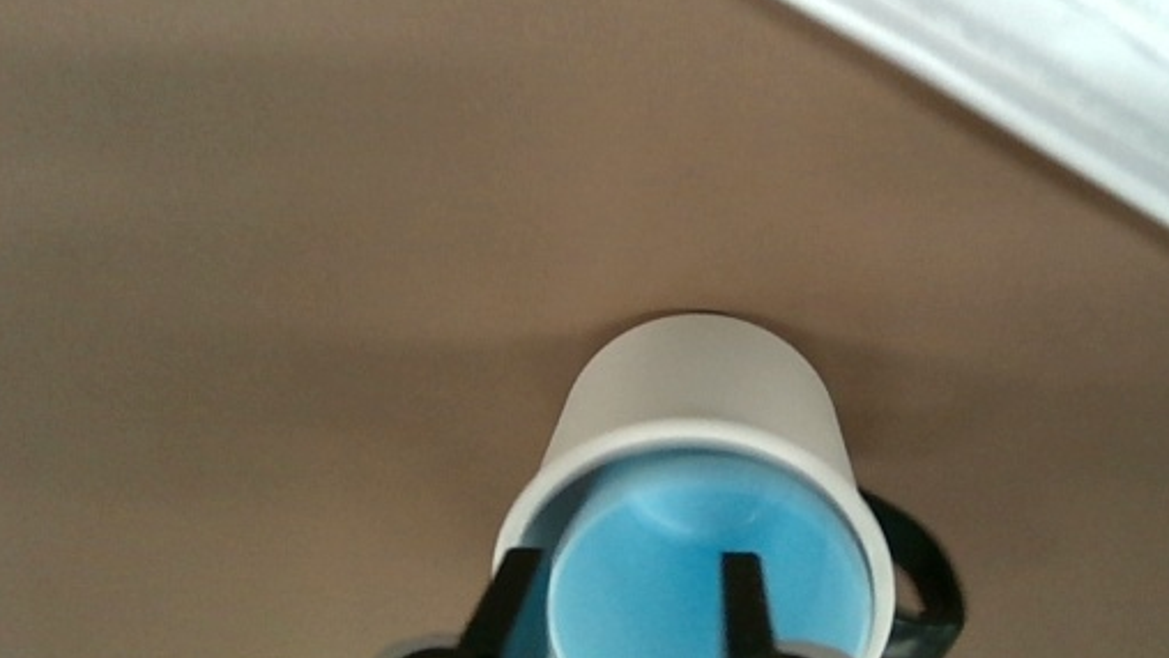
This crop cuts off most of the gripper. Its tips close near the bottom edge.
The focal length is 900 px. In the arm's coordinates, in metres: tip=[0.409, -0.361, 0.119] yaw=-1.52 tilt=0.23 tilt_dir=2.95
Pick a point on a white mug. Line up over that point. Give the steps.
White mug: at (693, 383)
Going straight down, the gripper lands at: (651, 504)
Gap right in the image ≈ 0.009 m
Gap up in the image ≈ 0.020 m
Image right, in the arm's axes = (cos(yaw), sin(yaw)) = (cos(-1.52), sin(-1.52)) = (0.051, -0.999)
Image up, in the arm's axes = (-sin(yaw), cos(yaw)) = (0.999, 0.051)
Move = gap right × image right + gap up × image up = 0.009 × (0.051, -0.999) + 0.020 × (0.999, 0.051) = (0.020, -0.008) m
New position = tip + move = (0.409, -0.361) + (0.020, -0.008) = (0.429, -0.369) m
Length of the move = √(0.020² + (-0.008)²) = 0.022 m
Lined up to begin with (within 0.02 m)? 0.022 ≥ 0.02, so no
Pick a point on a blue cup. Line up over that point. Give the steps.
Blue cup: at (645, 521)
Going straight down, the gripper lands at: (651, 504)
Gap right in the image ≈ -0.002 m
Gap up in the image ≈ -0.007 m
Image right, in the arm's axes = (cos(yaw), sin(yaw)) = (cos(-1.52), sin(-1.52)) = (0.051, -0.999)
Image up, in the arm's axes = (-sin(yaw), cos(yaw)) = (0.999, 0.051)
Move = gap right × image right + gap up × image up = -0.002 × (0.051, -0.999) + (-0.007) × (0.999, 0.051) = (-0.007, 0.002) m
New position = tip + move = (0.409, -0.361) + (-0.007, 0.002) = (0.402, -0.359) m
Length of the move = √((-0.007)² + 0.002²) = 0.007 m
Lined up to begin with (within 0.02 m)? 0.007 < 0.02, so yes
